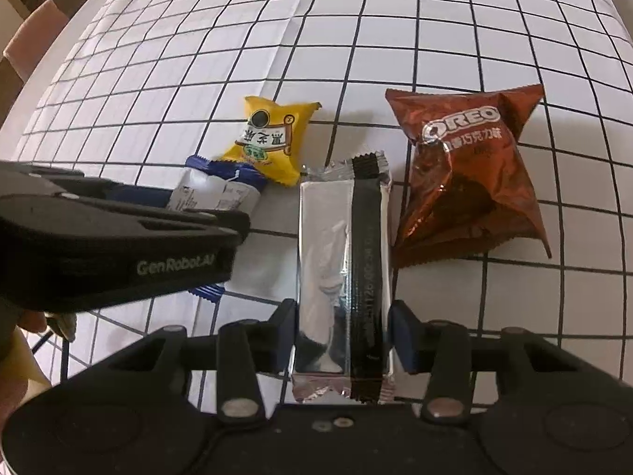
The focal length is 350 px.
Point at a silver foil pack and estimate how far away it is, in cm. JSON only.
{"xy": [342, 350], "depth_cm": 13.0}
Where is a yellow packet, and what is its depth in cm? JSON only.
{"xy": [270, 143], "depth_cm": 18.9}
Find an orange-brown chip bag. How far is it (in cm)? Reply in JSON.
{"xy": [472, 200], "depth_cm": 14.7}
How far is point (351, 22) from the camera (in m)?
0.251
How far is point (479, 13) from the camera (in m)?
0.242
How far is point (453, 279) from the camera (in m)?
0.173
